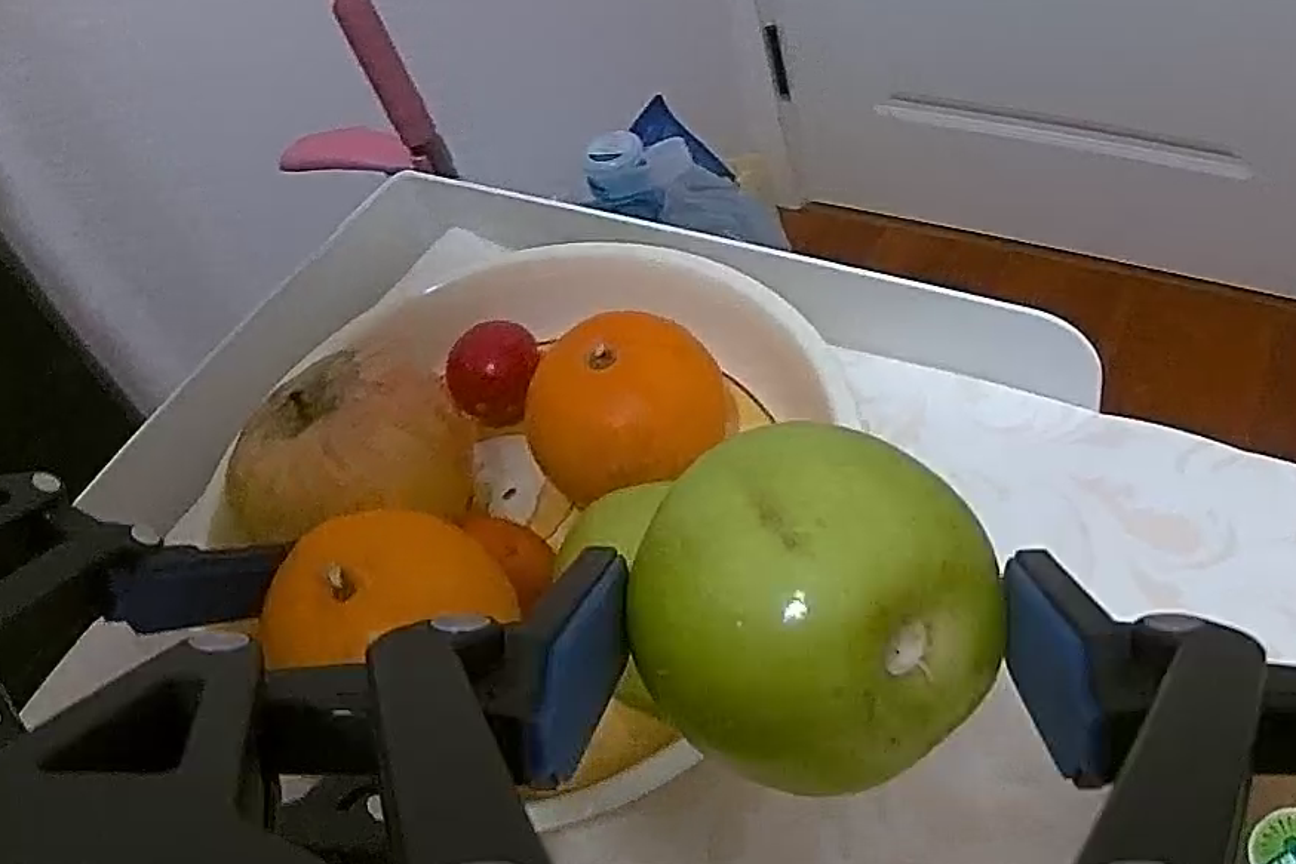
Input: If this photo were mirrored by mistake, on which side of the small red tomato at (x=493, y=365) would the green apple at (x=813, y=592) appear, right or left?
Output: Left
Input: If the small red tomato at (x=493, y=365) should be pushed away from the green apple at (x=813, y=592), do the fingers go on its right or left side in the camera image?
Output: Right
